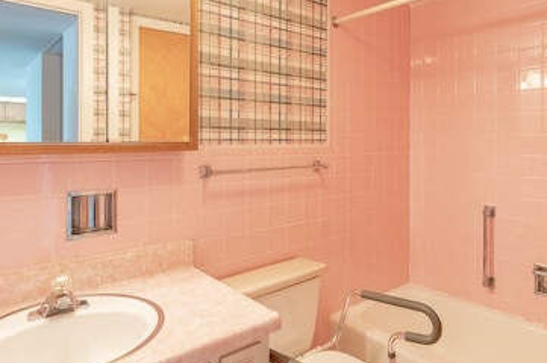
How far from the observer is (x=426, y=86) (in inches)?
89.8

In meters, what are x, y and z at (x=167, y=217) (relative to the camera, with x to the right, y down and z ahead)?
(-0.39, 0.12, 1.47)

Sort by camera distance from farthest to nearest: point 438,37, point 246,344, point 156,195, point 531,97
1. point 438,37
2. point 531,97
3. point 156,195
4. point 246,344

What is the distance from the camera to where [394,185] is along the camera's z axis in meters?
2.34

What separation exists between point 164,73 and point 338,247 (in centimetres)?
127

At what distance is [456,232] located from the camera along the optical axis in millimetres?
2239

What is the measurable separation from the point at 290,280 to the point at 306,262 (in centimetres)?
19

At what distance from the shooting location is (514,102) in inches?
75.1

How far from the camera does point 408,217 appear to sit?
2.46m

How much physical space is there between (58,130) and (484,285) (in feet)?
7.20

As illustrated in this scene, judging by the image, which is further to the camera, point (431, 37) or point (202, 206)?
point (431, 37)

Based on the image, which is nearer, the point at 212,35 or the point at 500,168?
the point at 212,35

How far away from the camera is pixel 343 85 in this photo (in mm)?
1991

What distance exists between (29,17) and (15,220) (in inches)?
24.0

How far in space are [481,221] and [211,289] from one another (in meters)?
1.63

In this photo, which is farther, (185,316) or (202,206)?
(202,206)

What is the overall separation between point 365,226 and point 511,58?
1.21m

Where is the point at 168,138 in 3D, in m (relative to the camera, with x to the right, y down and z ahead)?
(-0.38, -0.17, 1.39)

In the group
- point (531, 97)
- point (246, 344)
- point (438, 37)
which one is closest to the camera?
point (246, 344)

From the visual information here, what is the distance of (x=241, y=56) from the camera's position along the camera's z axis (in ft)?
5.24

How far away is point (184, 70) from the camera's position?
1396 millimetres

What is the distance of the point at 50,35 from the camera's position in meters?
1.16

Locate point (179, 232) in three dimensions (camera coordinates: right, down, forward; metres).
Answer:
(-0.36, 0.18, 1.51)
